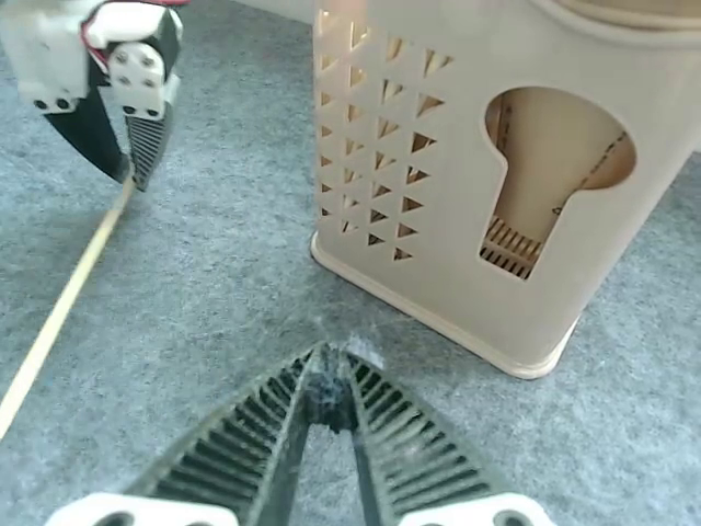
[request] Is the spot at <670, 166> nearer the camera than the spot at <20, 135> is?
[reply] yes
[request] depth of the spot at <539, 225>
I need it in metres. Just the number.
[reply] 0.19
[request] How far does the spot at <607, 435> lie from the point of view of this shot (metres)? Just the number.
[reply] 0.22
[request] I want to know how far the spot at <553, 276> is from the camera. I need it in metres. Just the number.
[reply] 0.19
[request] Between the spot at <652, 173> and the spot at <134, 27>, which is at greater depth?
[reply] spot at <134, 27>
